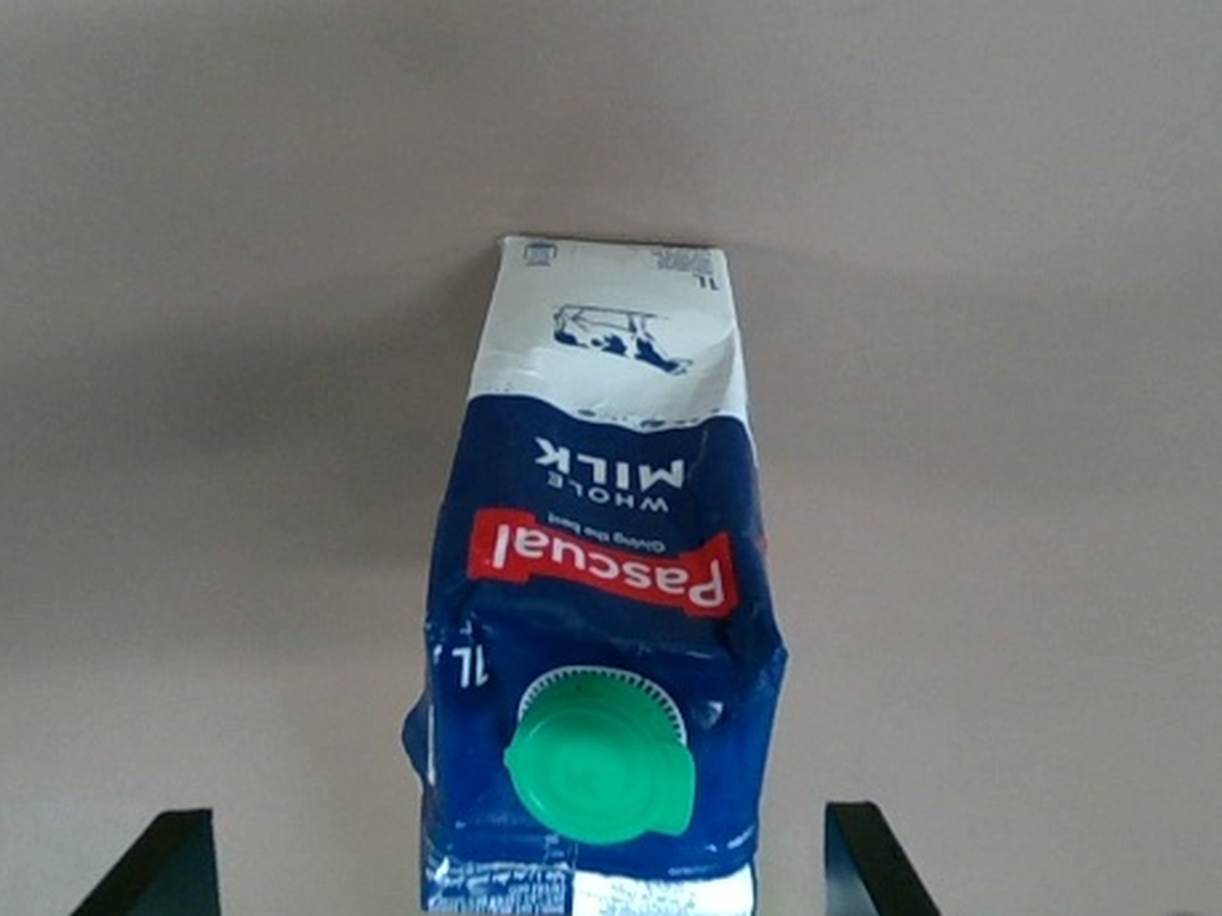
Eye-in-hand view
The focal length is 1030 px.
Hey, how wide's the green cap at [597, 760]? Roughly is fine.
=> 3 cm.
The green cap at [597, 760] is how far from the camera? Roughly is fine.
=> 19 cm.
